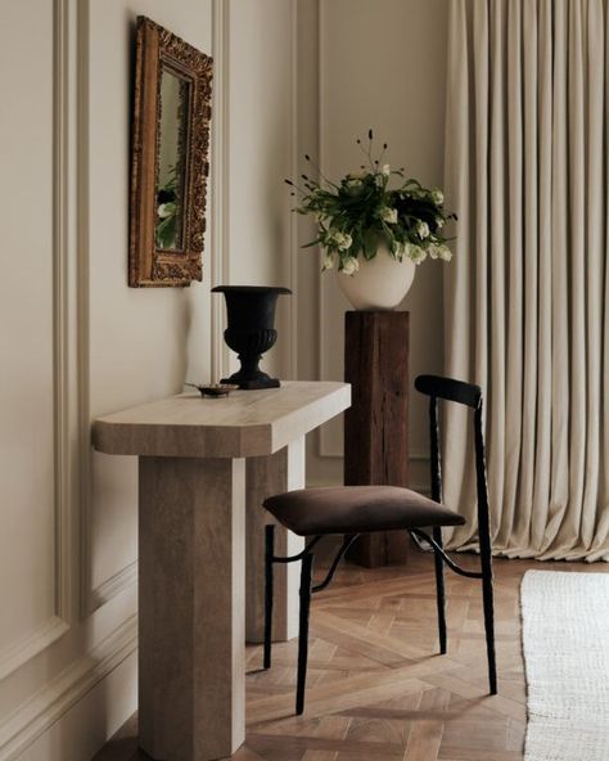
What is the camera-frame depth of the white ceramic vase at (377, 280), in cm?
479.3
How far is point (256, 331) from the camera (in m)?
3.693
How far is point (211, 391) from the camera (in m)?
3.453
